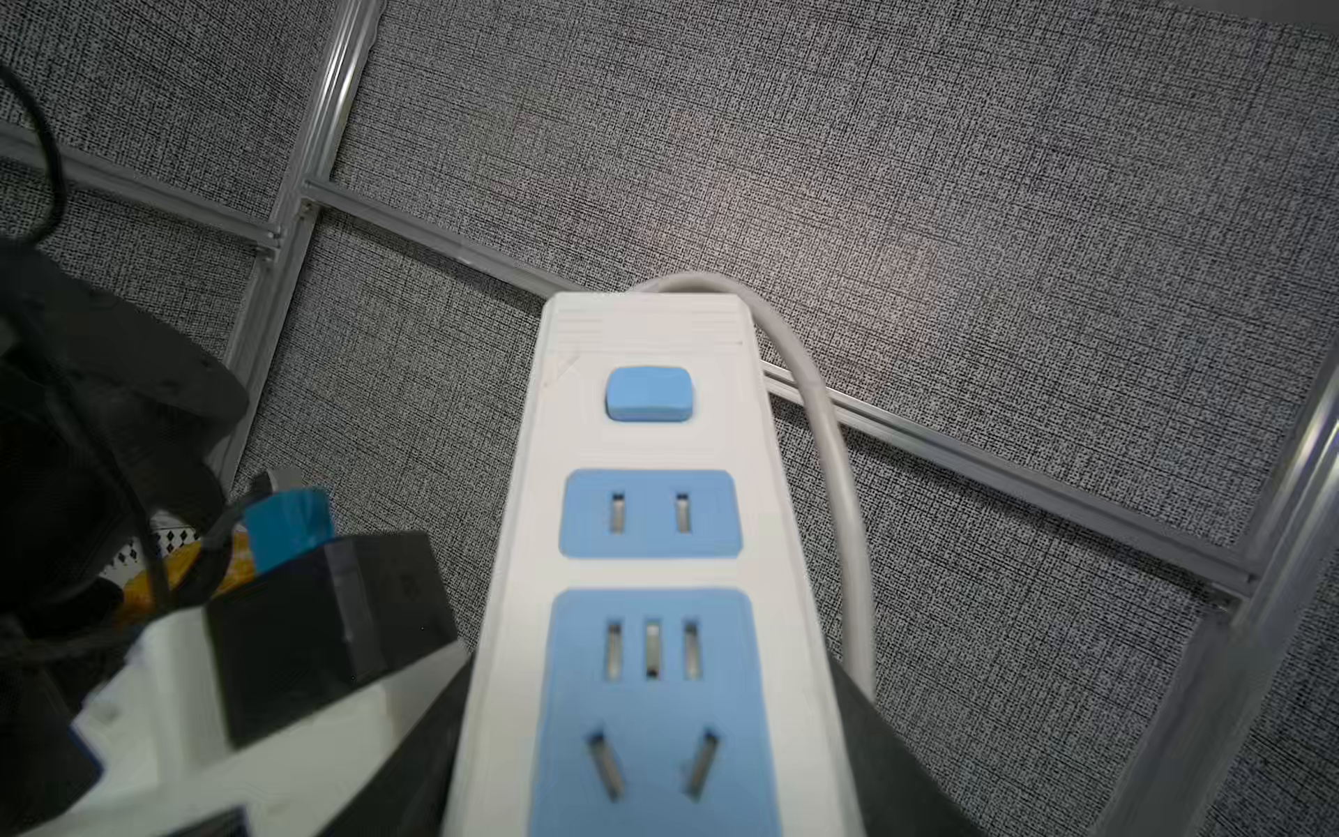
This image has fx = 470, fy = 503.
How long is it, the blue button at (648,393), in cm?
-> 1.9 centimeters
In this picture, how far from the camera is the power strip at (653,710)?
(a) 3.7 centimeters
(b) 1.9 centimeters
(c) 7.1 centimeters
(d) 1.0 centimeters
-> c
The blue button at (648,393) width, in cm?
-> 1.2 centimeters
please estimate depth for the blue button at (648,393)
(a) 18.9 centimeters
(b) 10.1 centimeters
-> b
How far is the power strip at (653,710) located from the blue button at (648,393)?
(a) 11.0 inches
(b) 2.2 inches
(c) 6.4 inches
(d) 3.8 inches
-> b
